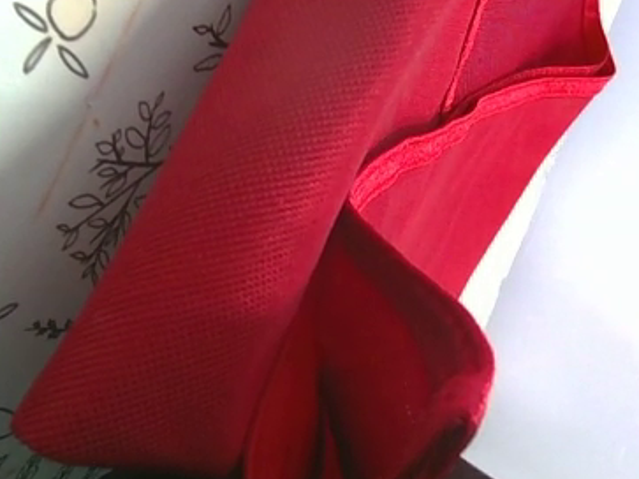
the deep red cloth napkin near 273,337 distance from fingertips:
6.6 centimetres
